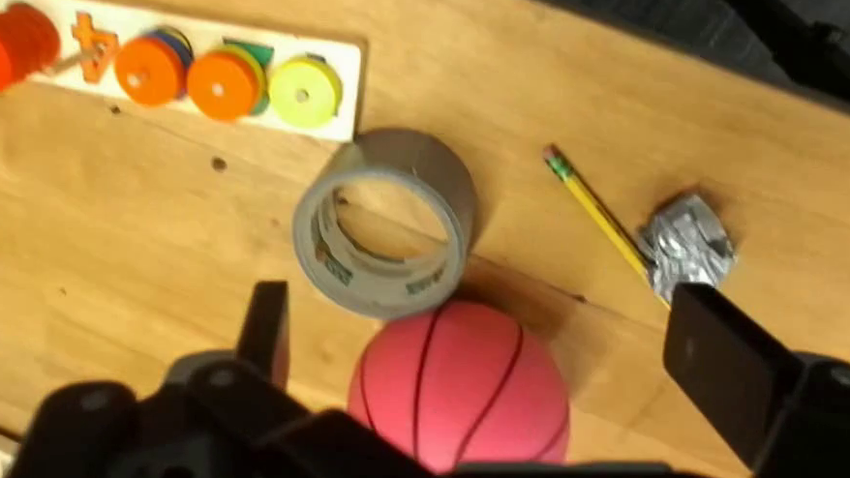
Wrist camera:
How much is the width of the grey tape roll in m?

0.084 m

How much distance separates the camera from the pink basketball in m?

0.314 m

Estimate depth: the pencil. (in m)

0.352 m

